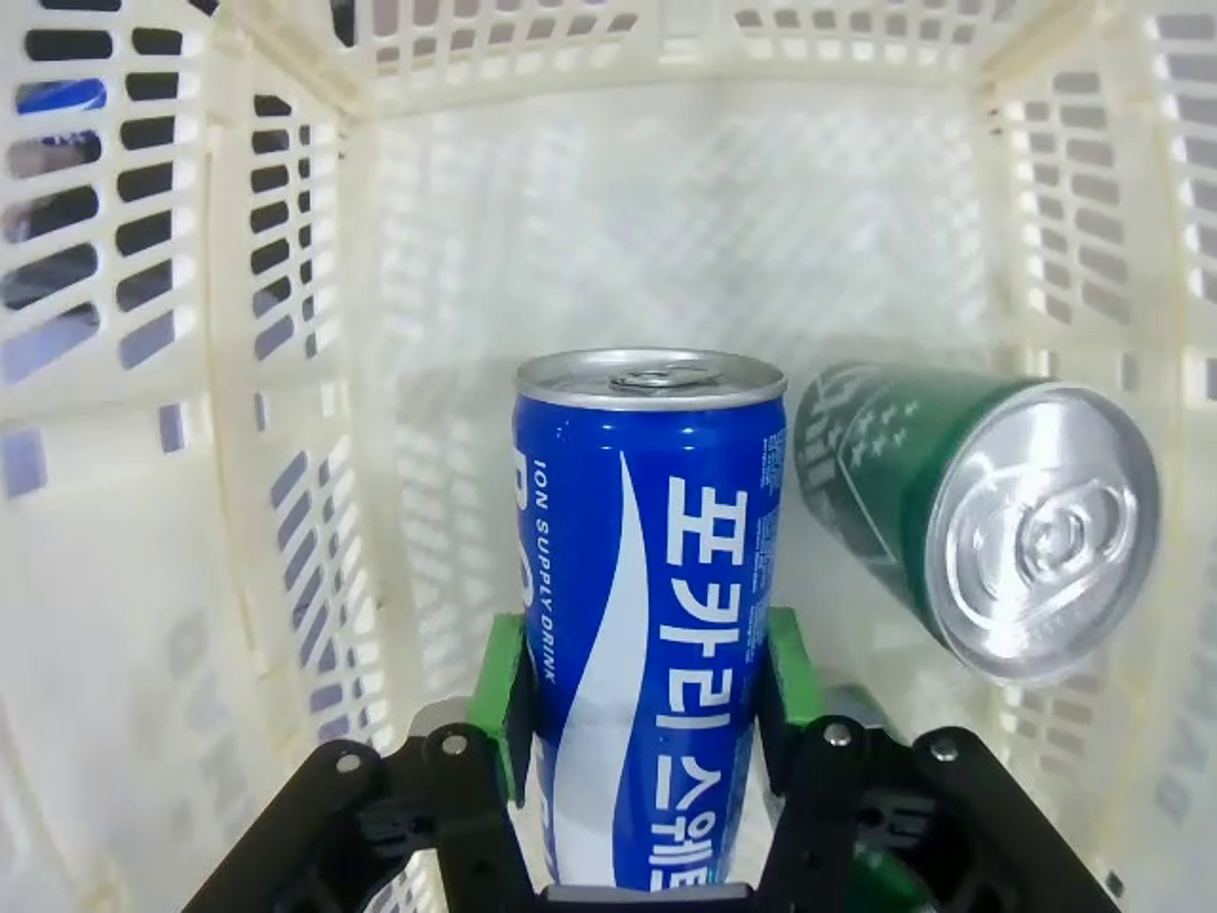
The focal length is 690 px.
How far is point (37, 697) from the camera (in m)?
0.077
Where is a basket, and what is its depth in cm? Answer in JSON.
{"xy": [324, 213], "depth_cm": 20.1}
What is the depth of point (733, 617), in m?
0.115
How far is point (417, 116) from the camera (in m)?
0.213
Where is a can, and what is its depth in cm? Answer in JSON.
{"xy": [649, 447], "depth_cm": 10.5}
